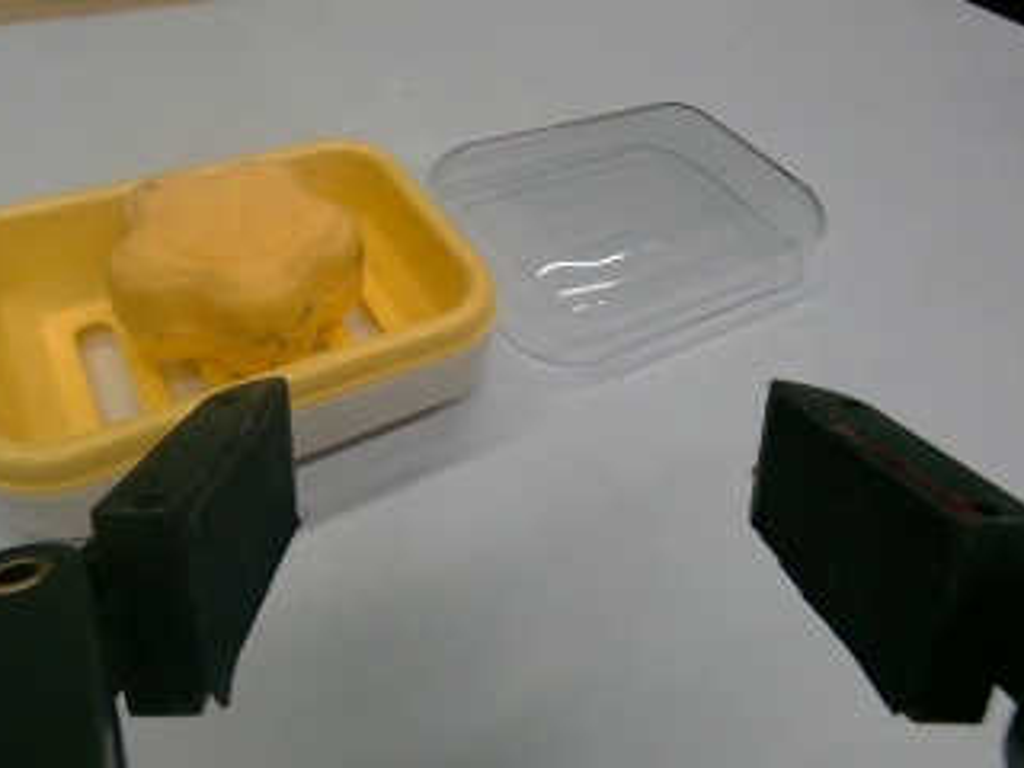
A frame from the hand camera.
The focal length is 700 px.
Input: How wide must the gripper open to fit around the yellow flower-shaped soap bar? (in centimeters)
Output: 6.2 cm
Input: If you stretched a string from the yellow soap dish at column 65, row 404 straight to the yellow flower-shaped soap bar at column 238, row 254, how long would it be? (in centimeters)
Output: 6.1 cm
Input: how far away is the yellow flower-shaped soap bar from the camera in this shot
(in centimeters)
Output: 16.7 cm
